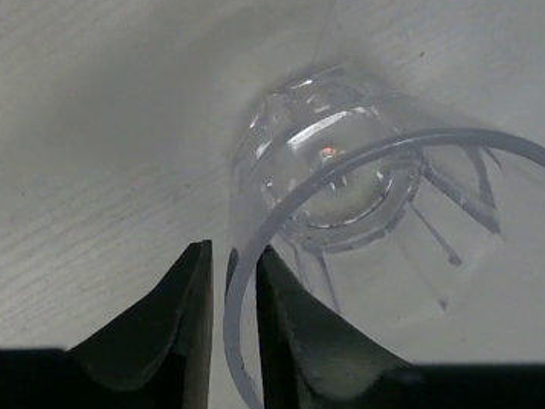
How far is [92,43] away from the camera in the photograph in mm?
179

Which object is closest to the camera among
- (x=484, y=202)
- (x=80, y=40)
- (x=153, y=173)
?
(x=80, y=40)

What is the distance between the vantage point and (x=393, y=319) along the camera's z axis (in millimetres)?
240

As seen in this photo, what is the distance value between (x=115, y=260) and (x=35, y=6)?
0.088 meters

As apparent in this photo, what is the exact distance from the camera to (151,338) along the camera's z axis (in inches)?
3.51

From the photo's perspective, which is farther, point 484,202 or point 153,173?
point 484,202

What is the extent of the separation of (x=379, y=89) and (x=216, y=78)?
54mm

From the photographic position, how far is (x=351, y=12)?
7.36 inches

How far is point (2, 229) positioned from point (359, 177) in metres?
0.123

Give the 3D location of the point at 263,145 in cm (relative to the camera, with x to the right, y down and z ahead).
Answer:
(-0.3, -2.0, 20.0)

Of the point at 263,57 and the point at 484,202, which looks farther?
the point at 484,202

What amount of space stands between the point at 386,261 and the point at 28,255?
5.08 inches

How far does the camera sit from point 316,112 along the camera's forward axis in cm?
19.8

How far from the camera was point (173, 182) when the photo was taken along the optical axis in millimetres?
201

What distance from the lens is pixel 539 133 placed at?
0.701 feet

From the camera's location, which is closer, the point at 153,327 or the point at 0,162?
the point at 153,327

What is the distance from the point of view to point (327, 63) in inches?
7.57

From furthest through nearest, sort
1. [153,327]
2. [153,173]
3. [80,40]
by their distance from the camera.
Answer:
1. [153,173]
2. [80,40]
3. [153,327]

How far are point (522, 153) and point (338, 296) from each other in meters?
0.084

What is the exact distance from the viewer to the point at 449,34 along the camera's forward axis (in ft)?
0.638

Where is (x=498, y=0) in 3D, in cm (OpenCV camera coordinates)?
(7.2, -6.5, 19.2)

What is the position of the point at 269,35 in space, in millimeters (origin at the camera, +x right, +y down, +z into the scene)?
(-1, -53, 186)

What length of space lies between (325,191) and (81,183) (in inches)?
3.27
